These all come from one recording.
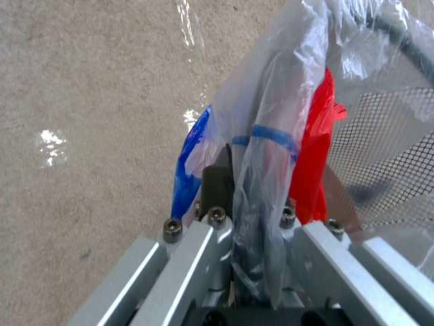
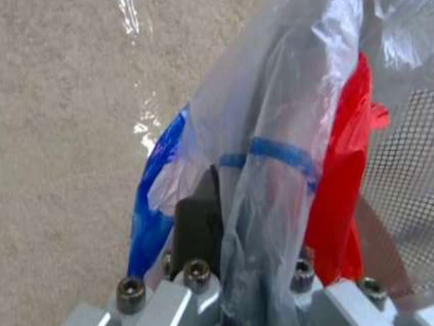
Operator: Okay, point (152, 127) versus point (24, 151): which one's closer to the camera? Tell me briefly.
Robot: Closer: point (24, 151)
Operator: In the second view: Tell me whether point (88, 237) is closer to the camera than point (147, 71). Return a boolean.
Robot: true
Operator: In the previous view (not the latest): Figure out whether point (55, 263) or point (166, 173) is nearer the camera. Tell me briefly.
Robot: Point (55, 263) is closest.
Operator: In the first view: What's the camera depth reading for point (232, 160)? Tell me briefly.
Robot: Maybe 4.8 in.
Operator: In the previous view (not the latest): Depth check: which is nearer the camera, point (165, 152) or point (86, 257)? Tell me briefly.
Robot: The closer one is point (86, 257).
